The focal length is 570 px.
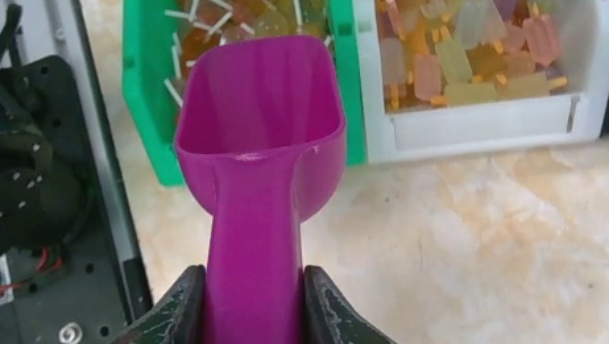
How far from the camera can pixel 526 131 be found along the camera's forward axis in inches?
11.99

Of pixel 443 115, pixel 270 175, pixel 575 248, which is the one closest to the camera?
pixel 270 175

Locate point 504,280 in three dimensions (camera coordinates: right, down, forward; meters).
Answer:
(0.112, 0.061, 0.324)

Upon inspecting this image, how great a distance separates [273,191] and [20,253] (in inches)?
10.40

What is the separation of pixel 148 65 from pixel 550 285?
251 millimetres

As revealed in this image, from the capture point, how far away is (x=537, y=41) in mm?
327

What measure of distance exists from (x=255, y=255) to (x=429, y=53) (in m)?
0.234

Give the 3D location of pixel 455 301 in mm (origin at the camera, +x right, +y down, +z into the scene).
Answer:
(85, 73, 324)

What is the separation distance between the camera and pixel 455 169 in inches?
13.40

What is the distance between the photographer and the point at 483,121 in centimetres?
30.3

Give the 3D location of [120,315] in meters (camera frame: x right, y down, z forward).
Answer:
(-0.112, 0.087, 0.336)

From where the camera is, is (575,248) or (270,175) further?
(575,248)

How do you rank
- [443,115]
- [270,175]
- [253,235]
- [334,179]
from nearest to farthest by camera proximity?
1. [253,235]
2. [270,175]
3. [334,179]
4. [443,115]

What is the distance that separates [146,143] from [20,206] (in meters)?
0.072

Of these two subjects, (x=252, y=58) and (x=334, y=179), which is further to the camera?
(x=252, y=58)

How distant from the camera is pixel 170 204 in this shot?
0.358 meters

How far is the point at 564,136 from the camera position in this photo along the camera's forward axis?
30.4cm

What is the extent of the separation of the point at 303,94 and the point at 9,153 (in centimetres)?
14.3

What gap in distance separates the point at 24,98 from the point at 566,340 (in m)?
0.360

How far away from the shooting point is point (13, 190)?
26.8 cm

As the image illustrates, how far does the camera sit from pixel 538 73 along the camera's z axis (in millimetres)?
319

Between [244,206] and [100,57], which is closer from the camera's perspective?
[244,206]

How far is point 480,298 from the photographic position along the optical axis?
323 millimetres
